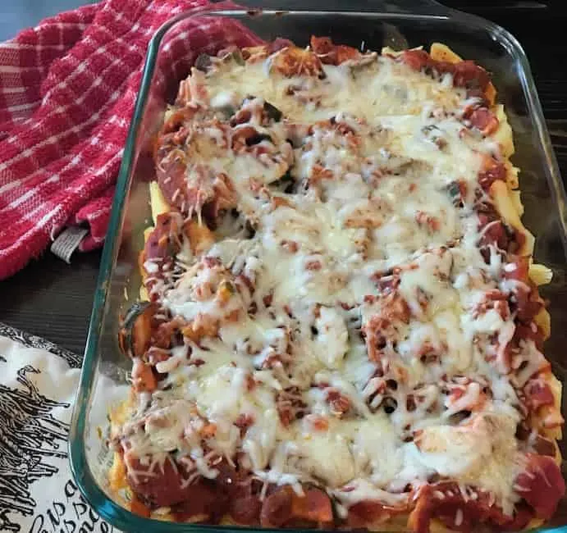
would the melted mozzarella cheese be more than 300mm across -> No.
Estimate the camera's range to the melted mozzarella cheese. -> 669mm.
